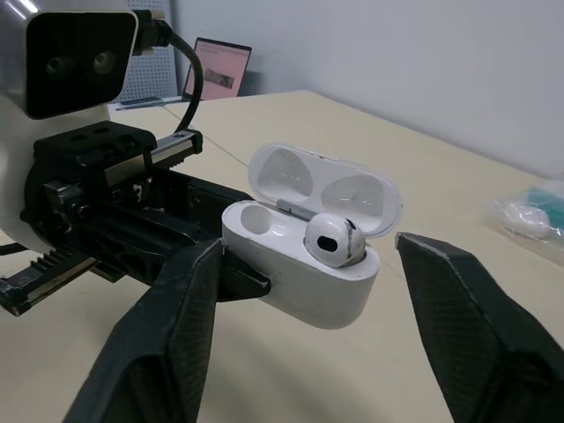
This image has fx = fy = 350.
The estimated depth of the socket located at (x=249, y=218) from the camera is 4.5 inches.
Comparing the point at (x=327, y=284) with the point at (x=115, y=182), the nearer to the camera is the point at (x=327, y=284).
Relative to the camera, the point at (x=35, y=290) sits at a depth of 4.7 inches.
The depth of the point at (x=460, y=142) is 26.1 inches.
The depth of the point at (x=21, y=67) is 4.1 inches.
In the real scene, the point at (x=287, y=213) and the point at (x=115, y=182) are separated by 2.7 inches, point to point.
The camera is separated from the point at (x=267, y=397) by 8.4 inches.
